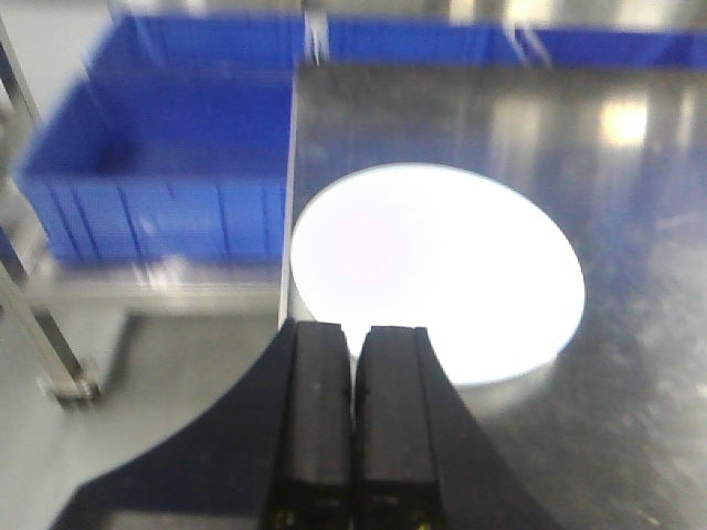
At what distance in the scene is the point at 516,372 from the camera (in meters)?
0.30

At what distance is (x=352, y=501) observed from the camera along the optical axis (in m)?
0.08

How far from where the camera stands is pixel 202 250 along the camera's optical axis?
0.86 m

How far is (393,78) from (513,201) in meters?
0.19

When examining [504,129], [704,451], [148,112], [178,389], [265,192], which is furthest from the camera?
[178,389]

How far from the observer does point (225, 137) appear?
1064 millimetres

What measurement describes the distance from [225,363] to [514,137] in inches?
36.40

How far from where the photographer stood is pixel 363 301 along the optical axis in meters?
0.34

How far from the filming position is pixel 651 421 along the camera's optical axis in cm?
29.3

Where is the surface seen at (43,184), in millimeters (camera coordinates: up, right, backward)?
(77, -403, -746)

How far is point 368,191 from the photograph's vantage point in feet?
1.32

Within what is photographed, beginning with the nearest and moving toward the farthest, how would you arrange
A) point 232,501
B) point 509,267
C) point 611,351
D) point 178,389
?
point 232,501
point 611,351
point 509,267
point 178,389

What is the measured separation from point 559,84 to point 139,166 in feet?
2.57

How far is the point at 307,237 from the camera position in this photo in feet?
1.18

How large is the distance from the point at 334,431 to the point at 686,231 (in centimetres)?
40.2

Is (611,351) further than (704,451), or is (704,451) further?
(611,351)

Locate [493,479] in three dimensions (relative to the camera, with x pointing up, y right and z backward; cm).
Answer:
(-3.2, 2.0, -7.3)

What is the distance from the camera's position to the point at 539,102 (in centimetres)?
50.9

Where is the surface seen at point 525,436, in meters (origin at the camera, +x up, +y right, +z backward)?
(-0.101, 0.095, -0.284)

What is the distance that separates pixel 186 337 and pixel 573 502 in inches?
43.69

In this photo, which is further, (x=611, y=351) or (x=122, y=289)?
(x=122, y=289)

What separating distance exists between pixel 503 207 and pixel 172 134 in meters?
0.81

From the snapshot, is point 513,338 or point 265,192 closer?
point 513,338
